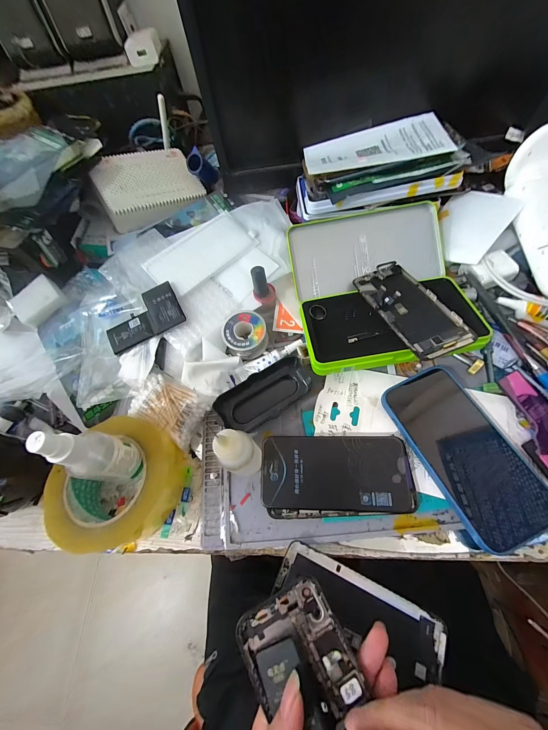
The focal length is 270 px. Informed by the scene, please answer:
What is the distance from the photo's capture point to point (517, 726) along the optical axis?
137 mm

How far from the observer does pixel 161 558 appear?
2.981 feet

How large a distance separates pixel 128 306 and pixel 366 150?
1.186 ft

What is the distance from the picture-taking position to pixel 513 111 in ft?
1.173

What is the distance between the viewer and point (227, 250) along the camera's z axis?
37.1cm

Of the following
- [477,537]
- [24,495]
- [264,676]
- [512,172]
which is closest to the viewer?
[264,676]

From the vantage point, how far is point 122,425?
278 mm

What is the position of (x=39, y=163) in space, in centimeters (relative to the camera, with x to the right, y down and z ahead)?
(-28.5, -24.5, 32.8)

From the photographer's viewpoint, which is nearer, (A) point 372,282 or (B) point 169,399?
(B) point 169,399

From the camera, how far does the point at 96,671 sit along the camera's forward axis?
0.791 metres

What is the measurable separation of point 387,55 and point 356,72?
4.1cm

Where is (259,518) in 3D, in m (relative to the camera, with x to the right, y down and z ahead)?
(-0.015, 0.153, 0.269)

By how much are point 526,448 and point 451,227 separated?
28.0 centimetres

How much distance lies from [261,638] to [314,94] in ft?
2.000

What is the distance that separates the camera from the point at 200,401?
0.315 m

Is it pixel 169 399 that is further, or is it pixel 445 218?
pixel 445 218

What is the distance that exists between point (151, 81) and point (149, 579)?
1240 mm

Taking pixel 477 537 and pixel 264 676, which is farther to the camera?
pixel 477 537

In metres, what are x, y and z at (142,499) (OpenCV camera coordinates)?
(-0.122, 0.125, 0.250)

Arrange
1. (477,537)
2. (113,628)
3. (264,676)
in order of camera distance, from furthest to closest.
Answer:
(113,628), (477,537), (264,676)

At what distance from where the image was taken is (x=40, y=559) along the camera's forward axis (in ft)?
3.047

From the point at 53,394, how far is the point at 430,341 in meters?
0.443

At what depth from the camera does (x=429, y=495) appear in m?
0.258
